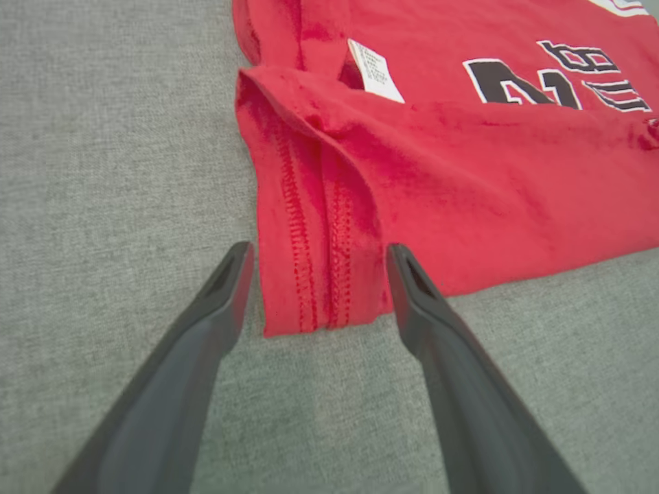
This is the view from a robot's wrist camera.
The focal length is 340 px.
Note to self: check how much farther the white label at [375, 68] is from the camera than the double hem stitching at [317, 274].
Approx. 0.039 meters.
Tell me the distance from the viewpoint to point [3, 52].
Approx. 0.119 meters.
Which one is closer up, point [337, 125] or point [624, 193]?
Point [337, 125].
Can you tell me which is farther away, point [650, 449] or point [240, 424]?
Point [650, 449].
